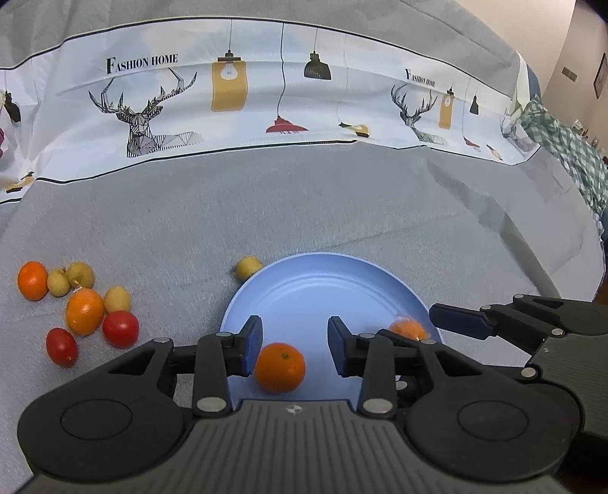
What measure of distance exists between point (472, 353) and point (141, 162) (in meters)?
0.495

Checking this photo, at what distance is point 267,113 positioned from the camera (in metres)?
0.480

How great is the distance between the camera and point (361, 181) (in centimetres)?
41.8

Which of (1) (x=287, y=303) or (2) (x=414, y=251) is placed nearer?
(1) (x=287, y=303)

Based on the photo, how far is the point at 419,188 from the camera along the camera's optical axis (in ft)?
1.462

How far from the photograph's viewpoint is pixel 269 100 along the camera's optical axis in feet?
1.531

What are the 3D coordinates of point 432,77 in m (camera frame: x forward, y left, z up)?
(0.574, -0.356, 0.466)

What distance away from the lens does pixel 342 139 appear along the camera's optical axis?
1.587 ft

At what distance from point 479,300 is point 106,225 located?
46.6 centimetres

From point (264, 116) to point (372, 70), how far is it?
0.273 m

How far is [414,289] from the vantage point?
0.305 meters

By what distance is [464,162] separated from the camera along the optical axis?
0.598 m

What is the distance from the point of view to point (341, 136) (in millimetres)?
487

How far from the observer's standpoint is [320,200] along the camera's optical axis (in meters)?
0.368

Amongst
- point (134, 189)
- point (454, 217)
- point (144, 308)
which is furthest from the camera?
point (454, 217)

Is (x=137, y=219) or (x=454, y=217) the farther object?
(x=454, y=217)

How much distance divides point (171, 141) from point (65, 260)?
0.838ft

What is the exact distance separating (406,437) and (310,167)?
40.3 centimetres

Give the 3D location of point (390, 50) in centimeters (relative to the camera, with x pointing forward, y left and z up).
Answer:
(49.4, -21.2, 46.3)

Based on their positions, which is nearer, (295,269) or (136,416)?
(136,416)

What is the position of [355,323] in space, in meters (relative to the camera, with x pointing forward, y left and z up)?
(0.257, -0.055, -0.064)

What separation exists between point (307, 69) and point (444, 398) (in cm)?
56.1

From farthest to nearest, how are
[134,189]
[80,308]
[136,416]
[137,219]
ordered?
[134,189], [137,219], [80,308], [136,416]
